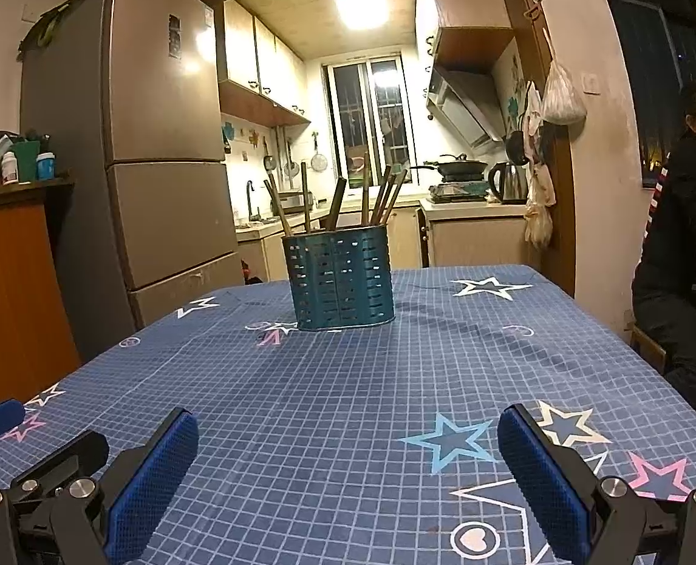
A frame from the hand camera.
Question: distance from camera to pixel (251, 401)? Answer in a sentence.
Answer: From the viewpoint of this photo, pixel (251, 401) is 0.354 metres away.

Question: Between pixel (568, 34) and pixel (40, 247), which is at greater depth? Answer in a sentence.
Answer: Seen from the camera, of pixel (568, 34) and pixel (40, 247) the further one is pixel (568, 34).

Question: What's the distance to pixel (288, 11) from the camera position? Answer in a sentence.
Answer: Pixel (288, 11) sits 2.158 metres from the camera.

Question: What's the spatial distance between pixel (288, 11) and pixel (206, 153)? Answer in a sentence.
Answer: The Euclidean distance from pixel (288, 11) to pixel (206, 153) measures 1.789 metres.

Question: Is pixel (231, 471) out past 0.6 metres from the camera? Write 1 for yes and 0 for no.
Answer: 0

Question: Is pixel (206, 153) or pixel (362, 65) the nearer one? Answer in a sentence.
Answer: The nearer to the camera, of pixel (206, 153) and pixel (362, 65), is pixel (206, 153).

